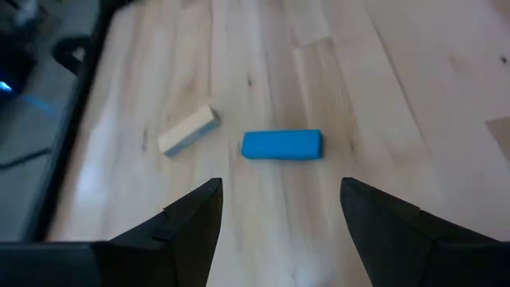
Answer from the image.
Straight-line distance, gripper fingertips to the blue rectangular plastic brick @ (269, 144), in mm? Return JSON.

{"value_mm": 135}

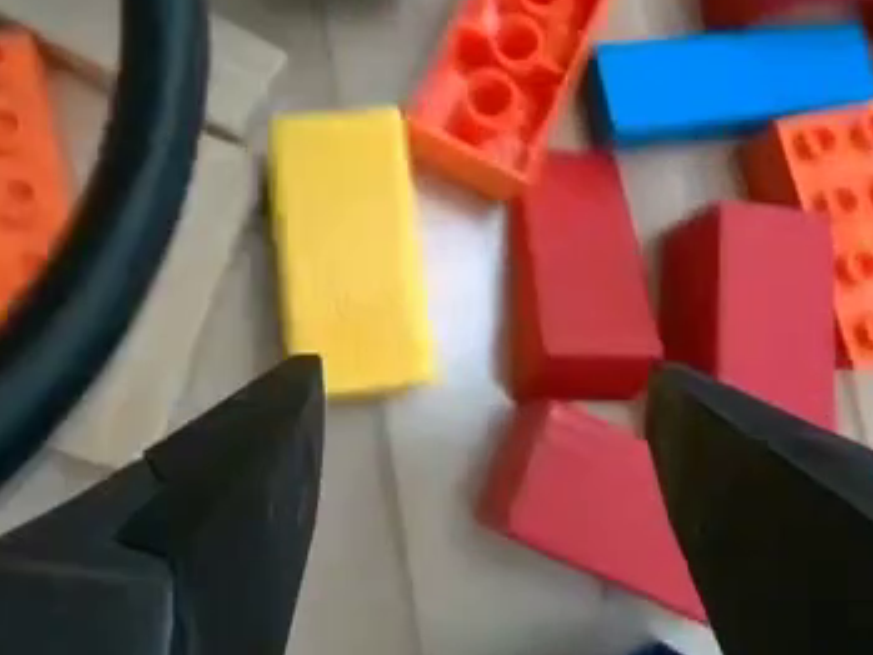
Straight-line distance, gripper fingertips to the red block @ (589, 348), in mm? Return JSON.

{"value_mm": 74}

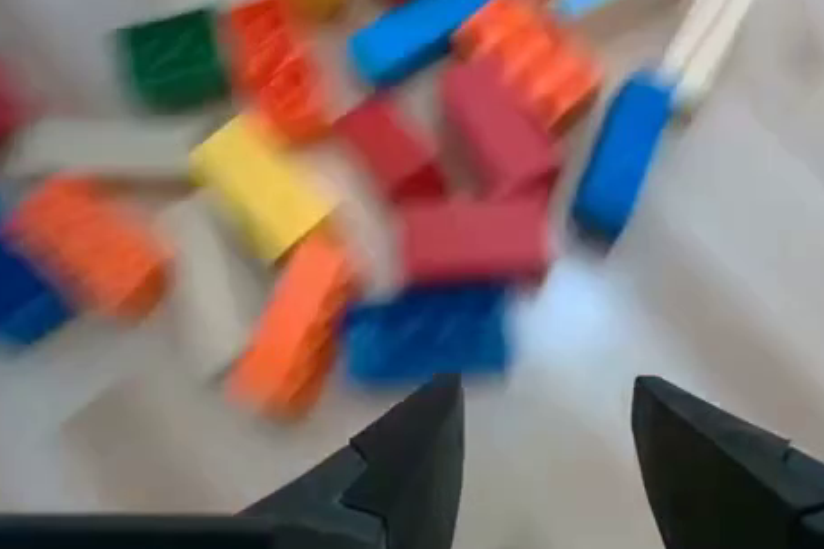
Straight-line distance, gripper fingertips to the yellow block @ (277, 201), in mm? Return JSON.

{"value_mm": 164}

